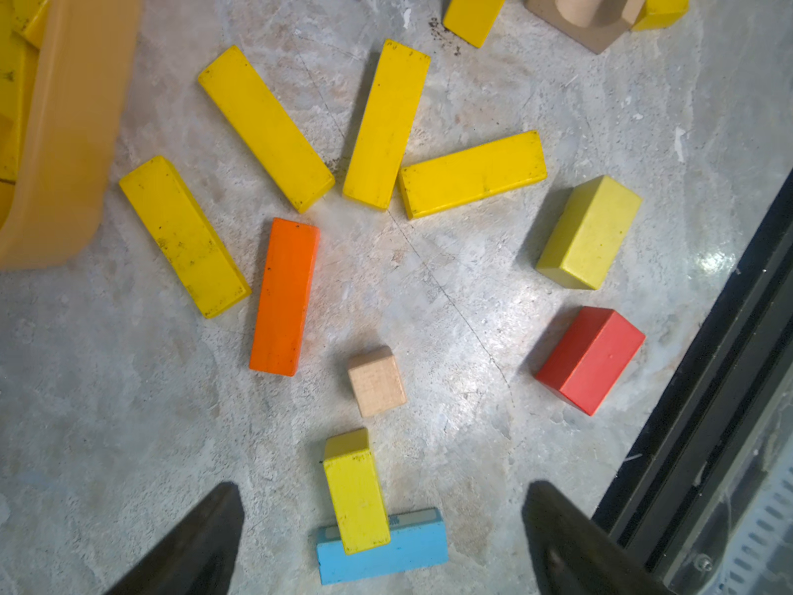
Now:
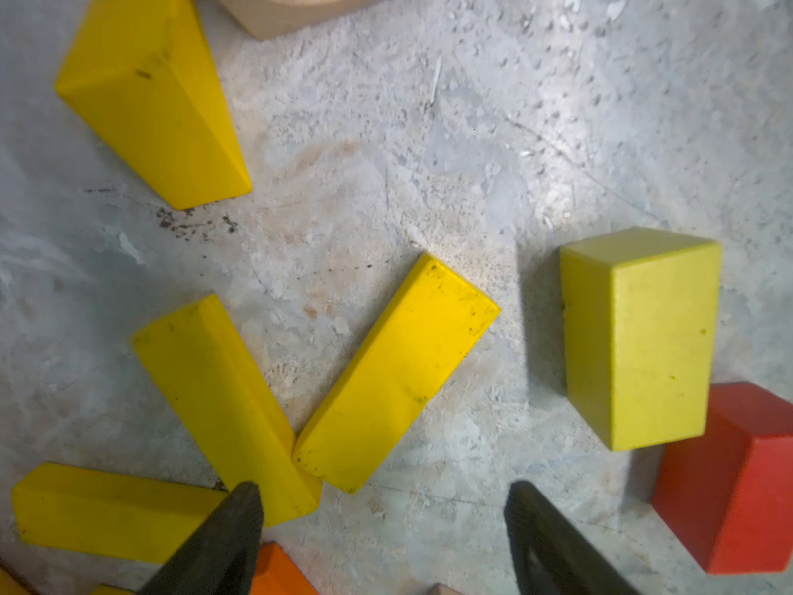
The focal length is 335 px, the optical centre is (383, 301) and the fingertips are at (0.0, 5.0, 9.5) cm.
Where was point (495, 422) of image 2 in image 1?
[494, 255]
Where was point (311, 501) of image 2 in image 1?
[388, 199]
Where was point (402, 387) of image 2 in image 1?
[482, 175]
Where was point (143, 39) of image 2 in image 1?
out of view
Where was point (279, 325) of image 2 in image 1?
[438, 111]
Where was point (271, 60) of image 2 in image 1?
[523, 17]
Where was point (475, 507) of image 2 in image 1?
[448, 303]
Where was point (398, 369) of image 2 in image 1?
[487, 164]
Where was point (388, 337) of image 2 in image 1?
[491, 146]
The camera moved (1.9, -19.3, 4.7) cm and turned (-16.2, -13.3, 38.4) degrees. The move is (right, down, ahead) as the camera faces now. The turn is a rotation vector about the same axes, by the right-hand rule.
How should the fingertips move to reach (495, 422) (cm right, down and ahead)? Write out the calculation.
Same point in image 1: (494, 255)
Lens distortion: small
With the camera's turn undone = (494, 255) rotated by (16.2, 13.3, -38.4) degrees = (500, 44)
Shift in y = 44 − 422 = -378 px
Pixels from centre = 44 − 301 = -257 px
Depth = (focal length × move down − pixels from centre × move ahead) ÷ shift = (335 × (-19.3) − (-257) × 4.7) ÷ (-378) = (-6465.5 − (-1207.9)) ÷ (-378) = -5257.6 ÷ (-378) = 13.9 cm
Right of the camera ≈ 4.7 cm
Down from the camera ≈ 4.7 cm
From the fingertips = (right, down, depth) − fingertips = (4.7, 4.7, 13.9) − (0.0, 5.0, 9.5) = (4.7, -0.3, 4.4) cm
Between the fingers? no
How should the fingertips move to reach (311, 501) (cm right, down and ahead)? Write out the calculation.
Same point in image 1: (388, 199)
Lens distortion: small
With the camera's turn undone = (388, 199) rotated by (16.2, 13.3, -38.4) degrees = (359, 84)
Shift in y = 84 − 501 = -417 px
Pixels from centre = 84 − 301 = -217 px
Depth = (focal length × move down − pixels from centre × move ahead) ÷ shift = (335 × (-19.3) − (-217) × 4.7) ÷ (-417) = (-6465.5 − (-1019.9)) ÷ (-417) = -5445.6 ÷ (-417) = 13.1 cm
Right of the camera ≈ -2.8 cm
Down from the camera ≈ 7.3 cm
From the fingertips = (right, down, depth) − fingertips = (-2.8, 7.3, 13.1) − (0.0, 5.0, 9.5) = (-2.8, 2.3, 3.6) cm
Between the fingers? no
